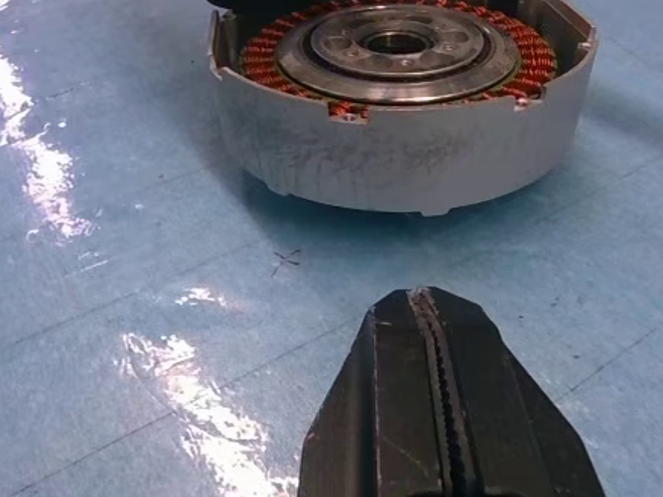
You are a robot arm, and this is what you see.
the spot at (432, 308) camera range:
8.9 centimeters.
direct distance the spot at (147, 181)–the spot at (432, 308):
10.5 centimeters.
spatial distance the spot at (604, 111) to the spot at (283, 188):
10.9 centimeters.
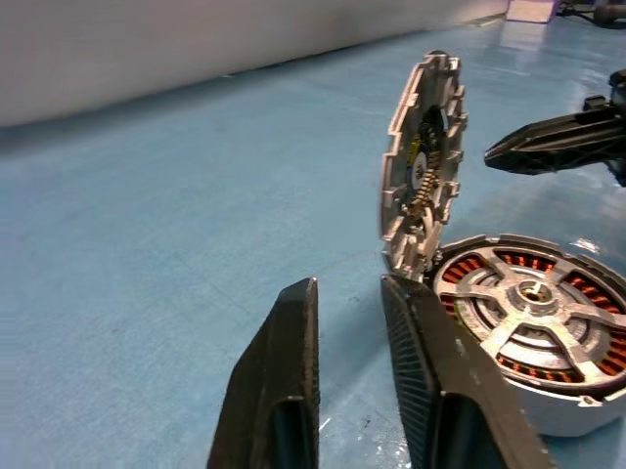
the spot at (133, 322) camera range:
22.1 centimeters.
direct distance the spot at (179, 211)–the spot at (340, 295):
15.5 centimeters.
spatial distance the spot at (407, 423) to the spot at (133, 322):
19.0 centimeters.
